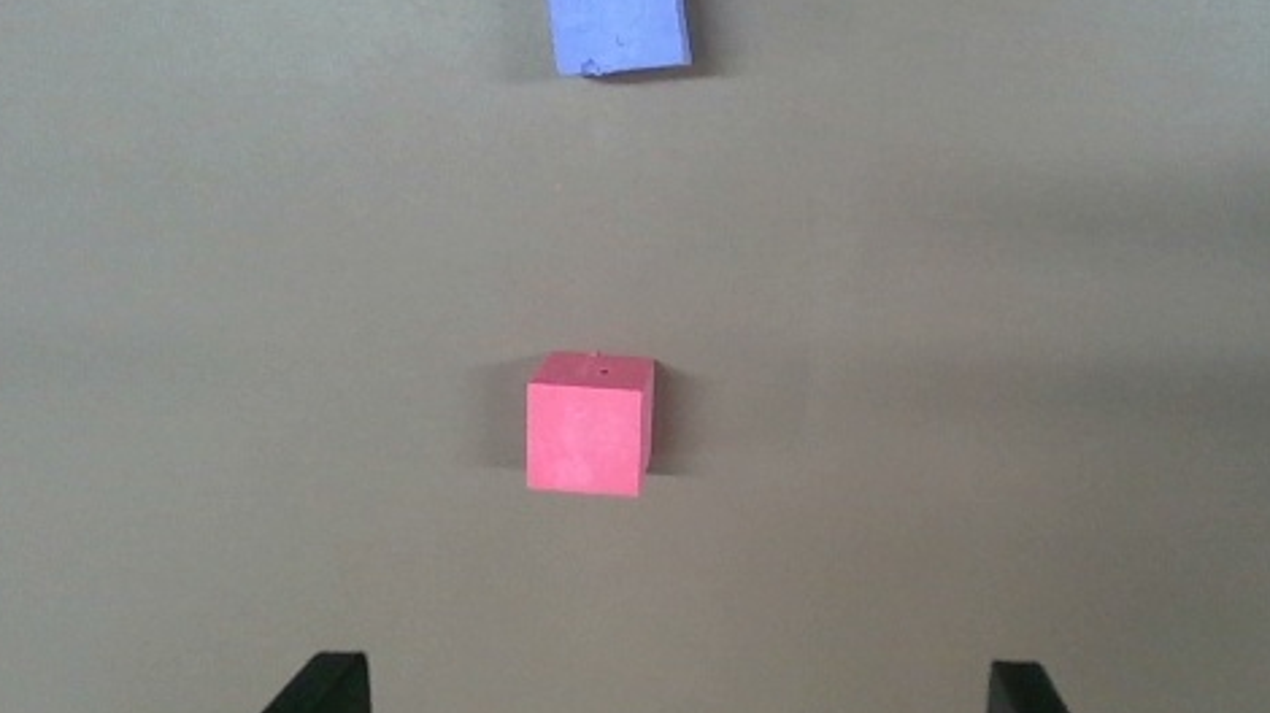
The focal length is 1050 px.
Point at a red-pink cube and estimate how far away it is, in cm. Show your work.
Pixel: (590, 425)
Edges: (583, 492), (595, 354)
Span in the image = sqrt((595 - 583)**2 + (492 - 354)**2) = 139 px
True span ~ 7.7 cm
Distance = focal length * true span / span in the image = 1050 * 7.7 / 139 = 58.2 cm
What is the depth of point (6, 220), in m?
0.58
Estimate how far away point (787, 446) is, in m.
0.60
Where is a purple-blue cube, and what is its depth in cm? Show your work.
Pixel: (617, 9)
Edges: (549, 18), (688, 1)
Span in the image = sqrt((688 - 549)**2 + (18 - 1)**2) = 140 px
True span ~ 6.7 cm
Distance = focal length * true span / span in the image = 1050 * 6.7 / 140 = 50.2 cm
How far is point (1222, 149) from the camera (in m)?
0.56
